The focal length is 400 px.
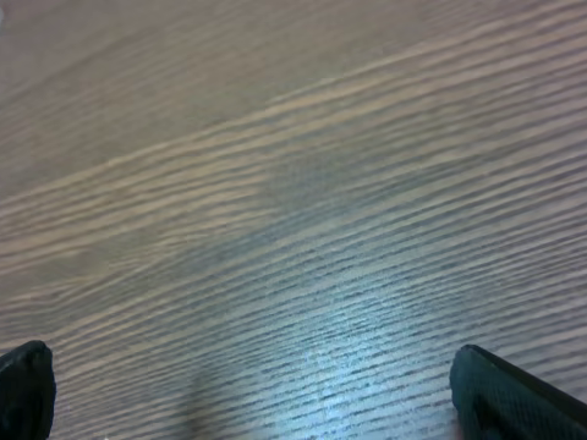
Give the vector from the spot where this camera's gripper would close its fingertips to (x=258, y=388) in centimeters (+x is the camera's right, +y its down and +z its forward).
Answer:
(-0.5, 2.5, 4.4)

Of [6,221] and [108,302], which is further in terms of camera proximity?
[6,221]

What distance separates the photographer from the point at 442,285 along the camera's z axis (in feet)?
0.47

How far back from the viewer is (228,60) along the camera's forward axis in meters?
0.23

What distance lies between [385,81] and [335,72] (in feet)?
0.09

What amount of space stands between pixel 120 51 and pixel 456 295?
0.26m

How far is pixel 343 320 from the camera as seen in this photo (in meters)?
0.14

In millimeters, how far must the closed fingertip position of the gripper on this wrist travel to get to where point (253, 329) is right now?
56

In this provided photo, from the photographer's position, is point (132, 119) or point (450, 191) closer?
point (450, 191)

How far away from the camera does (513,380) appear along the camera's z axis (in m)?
0.08

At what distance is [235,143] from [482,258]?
0.12 metres

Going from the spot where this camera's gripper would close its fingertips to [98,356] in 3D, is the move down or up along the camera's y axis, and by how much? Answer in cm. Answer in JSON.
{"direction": "down", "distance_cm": 2.2}

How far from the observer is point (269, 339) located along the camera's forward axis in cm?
14.6

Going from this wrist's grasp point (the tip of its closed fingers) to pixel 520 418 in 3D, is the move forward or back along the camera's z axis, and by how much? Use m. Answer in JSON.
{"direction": "back", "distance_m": 0.020}

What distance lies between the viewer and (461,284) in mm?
142

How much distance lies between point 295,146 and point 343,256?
0.06 m

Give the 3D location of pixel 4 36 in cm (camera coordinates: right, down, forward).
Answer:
(-25.7, -16.4, 32.9)

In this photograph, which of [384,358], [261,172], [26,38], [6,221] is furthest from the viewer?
[26,38]

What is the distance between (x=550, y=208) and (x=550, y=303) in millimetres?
36

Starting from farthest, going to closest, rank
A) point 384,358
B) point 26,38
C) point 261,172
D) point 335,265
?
point 26,38 → point 261,172 → point 335,265 → point 384,358

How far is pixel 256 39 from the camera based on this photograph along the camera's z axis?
23.8 cm

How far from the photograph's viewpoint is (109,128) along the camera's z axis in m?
0.23

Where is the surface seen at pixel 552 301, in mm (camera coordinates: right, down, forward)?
(83, 26, 133)

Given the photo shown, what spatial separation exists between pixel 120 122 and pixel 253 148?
93mm

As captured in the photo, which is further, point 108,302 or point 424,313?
point 108,302

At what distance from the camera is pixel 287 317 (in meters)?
0.15

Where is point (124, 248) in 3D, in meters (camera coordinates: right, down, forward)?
(-0.080, 0.014, 0.182)
